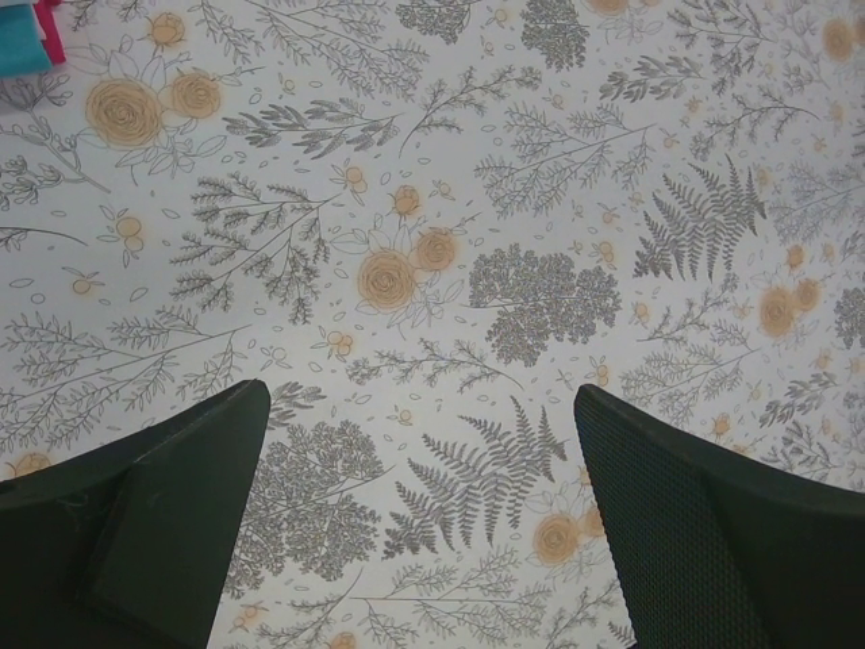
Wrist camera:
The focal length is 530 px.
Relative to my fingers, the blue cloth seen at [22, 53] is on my left.
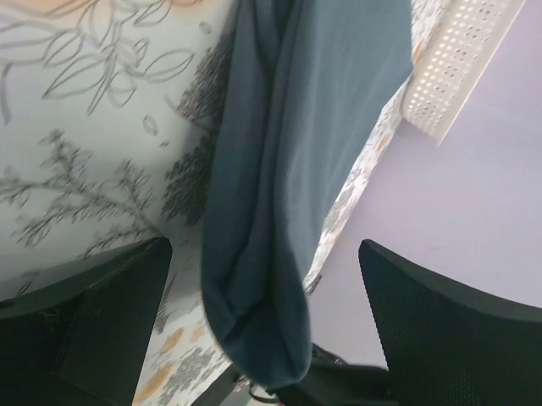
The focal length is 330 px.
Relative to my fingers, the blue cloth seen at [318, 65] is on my right.
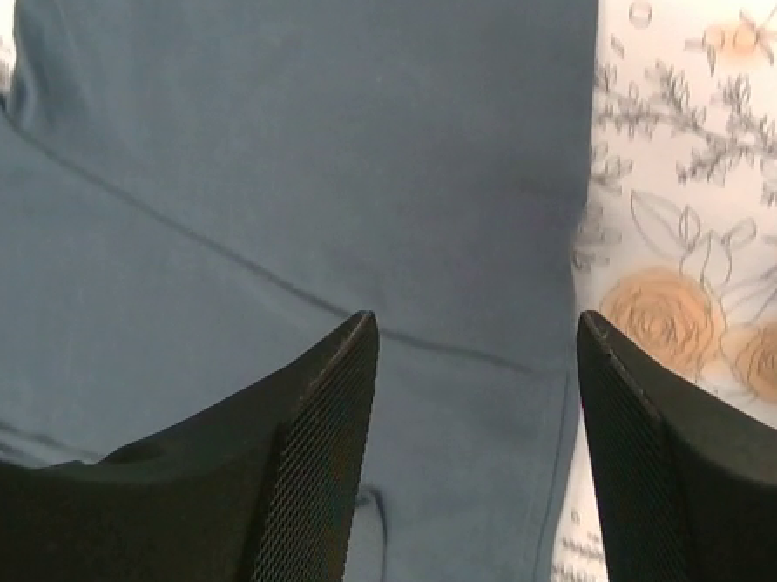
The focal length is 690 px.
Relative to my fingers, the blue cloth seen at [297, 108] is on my left.
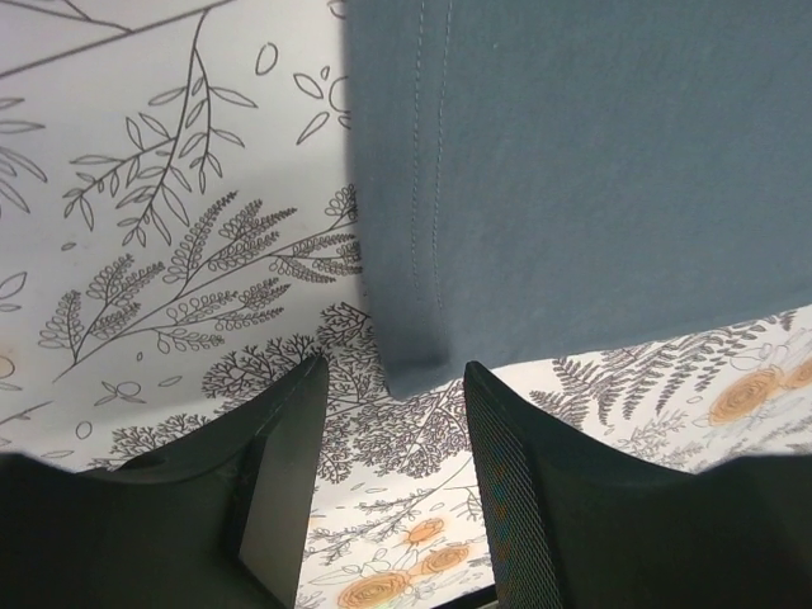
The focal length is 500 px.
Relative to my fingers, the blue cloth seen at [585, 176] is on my right.
